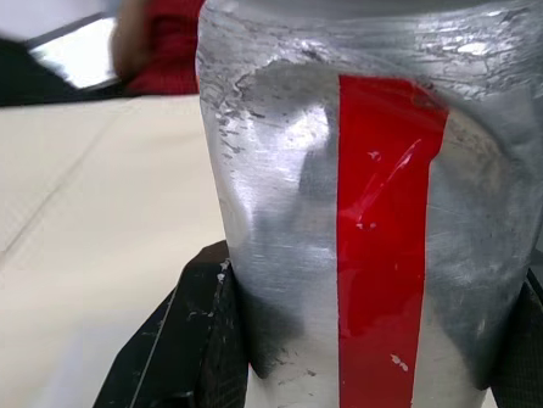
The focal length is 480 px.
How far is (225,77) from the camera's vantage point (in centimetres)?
6.2

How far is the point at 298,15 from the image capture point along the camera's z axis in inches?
2.20

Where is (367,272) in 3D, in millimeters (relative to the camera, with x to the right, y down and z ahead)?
(12, 9, 61)

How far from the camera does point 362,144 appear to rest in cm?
5.6

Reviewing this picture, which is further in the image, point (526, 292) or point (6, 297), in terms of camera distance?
point (6, 297)

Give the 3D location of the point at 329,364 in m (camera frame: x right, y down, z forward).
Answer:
(0.009, 0.024, 0.071)

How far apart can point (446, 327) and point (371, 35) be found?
39 millimetres

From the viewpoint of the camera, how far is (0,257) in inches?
13.74

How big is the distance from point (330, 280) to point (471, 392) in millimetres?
34

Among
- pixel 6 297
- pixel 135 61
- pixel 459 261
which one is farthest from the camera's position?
pixel 135 61

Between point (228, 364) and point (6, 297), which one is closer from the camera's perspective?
point (228, 364)

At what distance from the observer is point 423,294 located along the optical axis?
61 mm

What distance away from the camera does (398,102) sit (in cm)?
5.4

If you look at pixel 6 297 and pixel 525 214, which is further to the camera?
pixel 6 297

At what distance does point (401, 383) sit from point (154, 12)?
87.8cm

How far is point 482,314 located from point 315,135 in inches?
1.36

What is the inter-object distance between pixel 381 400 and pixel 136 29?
0.888 metres

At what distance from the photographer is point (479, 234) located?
5.7 centimetres

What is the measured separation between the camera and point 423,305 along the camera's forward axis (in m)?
0.061

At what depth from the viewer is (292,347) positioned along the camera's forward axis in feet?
0.239

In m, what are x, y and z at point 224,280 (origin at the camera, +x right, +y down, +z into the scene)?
(-0.007, 0.012, 0.076)

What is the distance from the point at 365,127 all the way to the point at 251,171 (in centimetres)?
1.6

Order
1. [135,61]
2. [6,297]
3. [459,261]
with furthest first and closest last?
[135,61] → [6,297] → [459,261]
